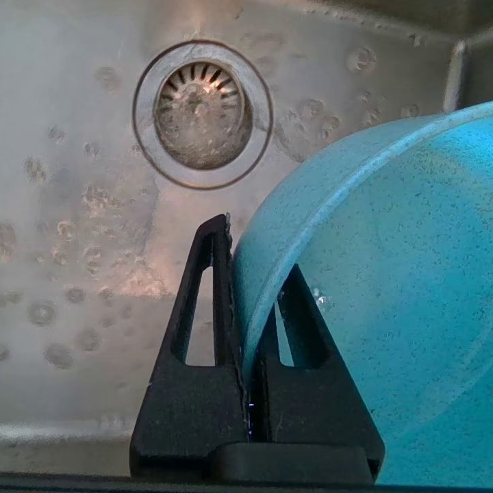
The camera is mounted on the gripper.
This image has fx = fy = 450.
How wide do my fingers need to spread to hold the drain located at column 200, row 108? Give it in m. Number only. 0.111
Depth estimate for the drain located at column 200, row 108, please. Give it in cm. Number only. 34.8
